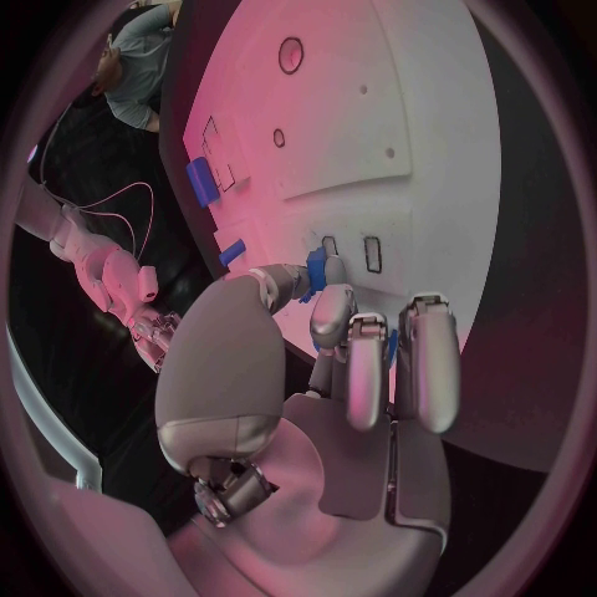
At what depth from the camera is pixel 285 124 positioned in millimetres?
99

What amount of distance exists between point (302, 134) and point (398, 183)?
6.9 centimetres

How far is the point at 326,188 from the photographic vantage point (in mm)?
115

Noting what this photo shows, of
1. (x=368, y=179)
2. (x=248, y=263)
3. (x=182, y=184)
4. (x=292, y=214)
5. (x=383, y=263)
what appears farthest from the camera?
(x=182, y=184)

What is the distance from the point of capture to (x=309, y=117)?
0.284 feet

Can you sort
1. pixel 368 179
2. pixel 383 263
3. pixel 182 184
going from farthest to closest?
1. pixel 182 184
2. pixel 383 263
3. pixel 368 179

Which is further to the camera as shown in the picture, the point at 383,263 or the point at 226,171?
the point at 226,171

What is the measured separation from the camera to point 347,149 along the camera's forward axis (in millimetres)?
85

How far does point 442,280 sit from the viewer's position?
0.296ft

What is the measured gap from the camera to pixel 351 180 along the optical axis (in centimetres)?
9.4

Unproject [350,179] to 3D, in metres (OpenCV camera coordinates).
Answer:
(0.030, -0.061, 0.094)

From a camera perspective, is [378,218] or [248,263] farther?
[248,263]

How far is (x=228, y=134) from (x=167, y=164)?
410 millimetres

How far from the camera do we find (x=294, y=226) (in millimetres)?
155

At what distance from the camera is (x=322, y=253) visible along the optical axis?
134 millimetres

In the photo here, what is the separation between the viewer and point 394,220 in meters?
0.091

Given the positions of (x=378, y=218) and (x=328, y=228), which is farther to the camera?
(x=328, y=228)

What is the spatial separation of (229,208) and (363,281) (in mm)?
205

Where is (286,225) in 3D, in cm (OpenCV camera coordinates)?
(-1.6, -6.0, 16.3)

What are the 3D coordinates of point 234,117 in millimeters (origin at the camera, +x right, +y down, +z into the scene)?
(-70, -151, 128)

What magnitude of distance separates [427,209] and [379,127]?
0.150 feet

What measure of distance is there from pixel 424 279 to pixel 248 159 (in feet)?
0.603

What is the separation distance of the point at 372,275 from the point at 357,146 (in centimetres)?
7.4
